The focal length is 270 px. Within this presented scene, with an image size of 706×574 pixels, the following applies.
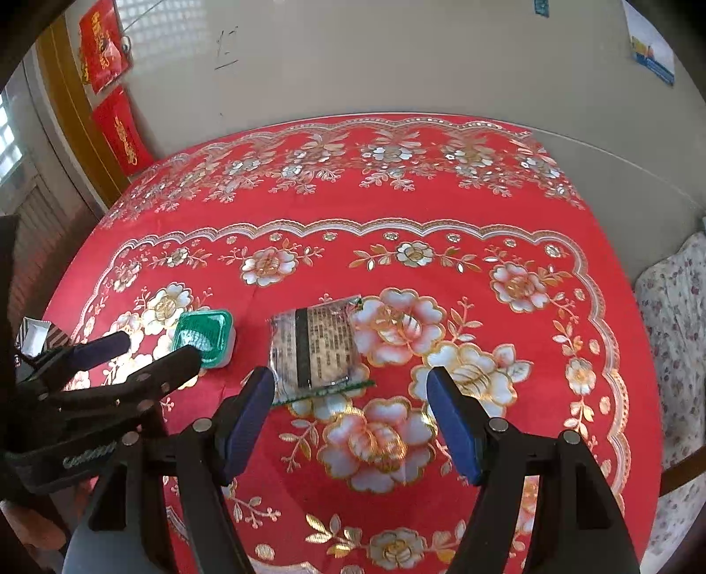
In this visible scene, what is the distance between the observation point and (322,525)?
0.359 feet

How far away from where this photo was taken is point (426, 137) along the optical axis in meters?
0.319

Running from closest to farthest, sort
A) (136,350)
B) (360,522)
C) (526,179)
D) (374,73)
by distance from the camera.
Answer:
(360,522), (136,350), (526,179), (374,73)

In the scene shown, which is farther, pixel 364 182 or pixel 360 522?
pixel 364 182

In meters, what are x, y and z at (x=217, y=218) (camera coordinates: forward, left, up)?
(0.271, 0.149, 0.090)

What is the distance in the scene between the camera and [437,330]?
16.6cm

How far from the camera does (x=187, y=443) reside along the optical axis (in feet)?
0.204

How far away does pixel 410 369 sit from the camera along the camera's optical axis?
0.155 meters

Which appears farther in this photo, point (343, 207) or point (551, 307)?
point (343, 207)

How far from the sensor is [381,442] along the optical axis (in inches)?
5.26

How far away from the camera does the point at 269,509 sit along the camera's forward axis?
4.55 inches

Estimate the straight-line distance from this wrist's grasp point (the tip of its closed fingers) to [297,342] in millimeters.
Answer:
38

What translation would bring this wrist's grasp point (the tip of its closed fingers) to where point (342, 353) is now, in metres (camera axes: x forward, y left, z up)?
(0.015, 0.005, 0.007)

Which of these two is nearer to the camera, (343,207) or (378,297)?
(378,297)

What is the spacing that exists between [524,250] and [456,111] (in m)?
0.344

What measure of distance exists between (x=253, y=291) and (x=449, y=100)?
0.447m

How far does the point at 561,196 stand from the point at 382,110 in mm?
334

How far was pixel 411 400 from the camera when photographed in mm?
144

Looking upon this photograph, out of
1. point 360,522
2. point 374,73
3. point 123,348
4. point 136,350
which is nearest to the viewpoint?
point 360,522

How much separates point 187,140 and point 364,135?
16.86 inches

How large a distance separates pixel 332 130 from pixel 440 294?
33.0 cm

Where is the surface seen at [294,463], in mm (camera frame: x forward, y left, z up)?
(131, 32, -94)

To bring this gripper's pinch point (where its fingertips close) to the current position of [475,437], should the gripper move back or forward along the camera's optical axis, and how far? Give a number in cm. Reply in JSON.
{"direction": "back", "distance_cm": 6.2}

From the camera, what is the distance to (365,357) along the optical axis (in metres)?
0.164

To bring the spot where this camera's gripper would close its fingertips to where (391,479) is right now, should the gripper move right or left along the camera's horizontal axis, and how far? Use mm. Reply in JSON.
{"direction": "right", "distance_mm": 21}

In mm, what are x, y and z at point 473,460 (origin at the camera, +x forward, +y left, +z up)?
(64, -36, -48)

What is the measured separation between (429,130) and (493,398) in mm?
367
